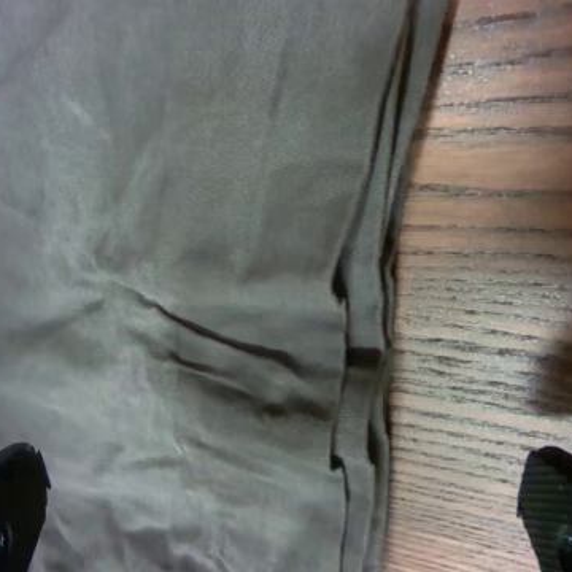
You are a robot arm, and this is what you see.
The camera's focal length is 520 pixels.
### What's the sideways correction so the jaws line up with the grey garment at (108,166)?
Left by 0.042 meters.

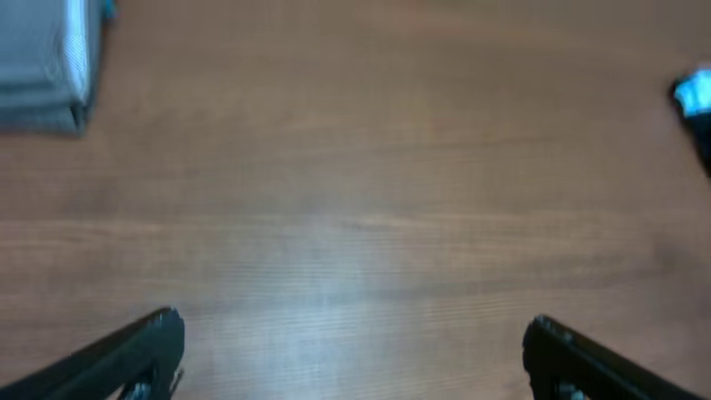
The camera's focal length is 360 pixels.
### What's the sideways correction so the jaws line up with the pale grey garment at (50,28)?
Left by 0.240 meters.

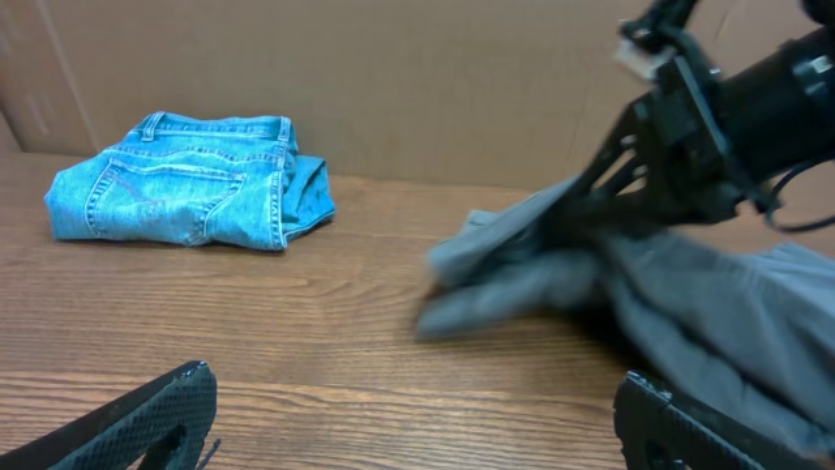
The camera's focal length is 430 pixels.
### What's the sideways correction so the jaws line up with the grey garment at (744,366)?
Right by 0.204 meters.

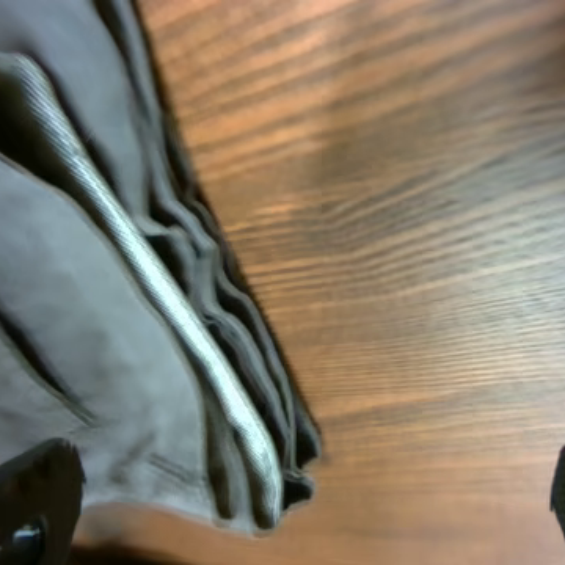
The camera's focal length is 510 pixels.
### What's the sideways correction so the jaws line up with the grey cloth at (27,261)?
Left by 0.128 meters.

